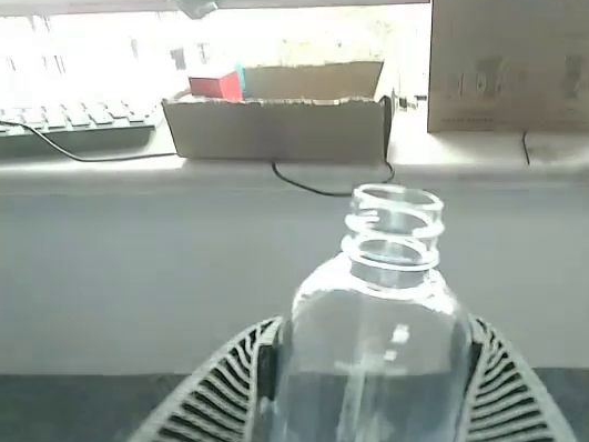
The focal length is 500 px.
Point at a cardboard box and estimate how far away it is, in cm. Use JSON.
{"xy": [325, 113], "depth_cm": 38.8}
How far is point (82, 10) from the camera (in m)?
0.88
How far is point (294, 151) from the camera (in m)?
0.41
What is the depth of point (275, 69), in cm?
46.8
